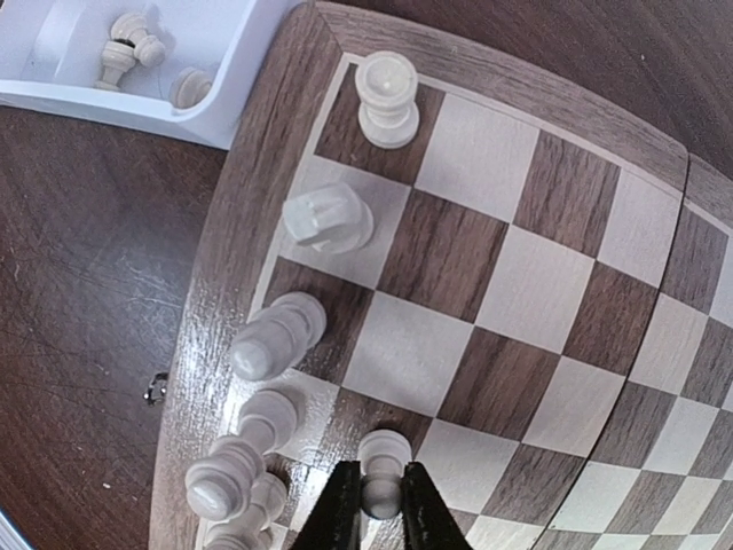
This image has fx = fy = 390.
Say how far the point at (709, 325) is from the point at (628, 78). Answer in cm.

About 10.3 centimetres, straight-line.

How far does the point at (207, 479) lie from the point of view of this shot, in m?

Estimated at 0.067 metres.

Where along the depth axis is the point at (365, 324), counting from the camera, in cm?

11.0 centimetres, roughly.

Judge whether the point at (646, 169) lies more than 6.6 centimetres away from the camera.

Yes.

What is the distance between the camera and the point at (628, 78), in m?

That's 0.122 metres.

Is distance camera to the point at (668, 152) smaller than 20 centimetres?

Yes.

